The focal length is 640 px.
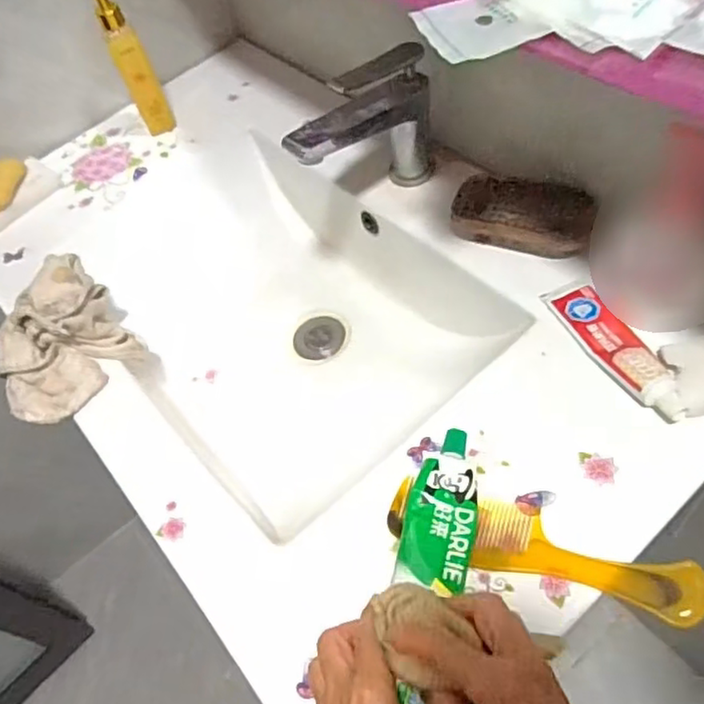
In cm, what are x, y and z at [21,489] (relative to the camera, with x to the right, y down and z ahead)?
(-62.8, 26.0, 121.1)

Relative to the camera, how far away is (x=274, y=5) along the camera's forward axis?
87.3cm

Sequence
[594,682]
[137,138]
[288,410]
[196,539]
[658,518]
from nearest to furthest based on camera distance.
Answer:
[658,518], [196,539], [288,410], [137,138], [594,682]

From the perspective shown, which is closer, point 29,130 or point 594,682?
point 29,130

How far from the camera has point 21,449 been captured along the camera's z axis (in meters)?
1.202

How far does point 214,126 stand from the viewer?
800 mm

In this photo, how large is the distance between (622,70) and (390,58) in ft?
0.933

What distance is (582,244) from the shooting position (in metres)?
0.546

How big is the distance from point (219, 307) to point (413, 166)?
282 millimetres

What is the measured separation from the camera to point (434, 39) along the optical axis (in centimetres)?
39.1

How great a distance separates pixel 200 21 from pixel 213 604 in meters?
0.757

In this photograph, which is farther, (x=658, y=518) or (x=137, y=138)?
(x=137, y=138)

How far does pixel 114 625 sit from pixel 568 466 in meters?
1.138

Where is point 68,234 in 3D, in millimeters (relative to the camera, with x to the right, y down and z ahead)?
(-330, -137, 742)

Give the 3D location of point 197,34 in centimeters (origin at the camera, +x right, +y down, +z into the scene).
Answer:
(-21.2, -43.4, 87.3)

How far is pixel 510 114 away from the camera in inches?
23.69

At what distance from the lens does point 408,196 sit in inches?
26.52

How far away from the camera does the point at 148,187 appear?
2.528ft

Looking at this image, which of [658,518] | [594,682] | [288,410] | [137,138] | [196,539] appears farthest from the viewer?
[594,682]

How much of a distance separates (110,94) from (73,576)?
3.038ft

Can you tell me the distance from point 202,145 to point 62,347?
321mm

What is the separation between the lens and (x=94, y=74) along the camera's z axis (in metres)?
0.845

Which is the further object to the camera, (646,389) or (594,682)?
(594,682)
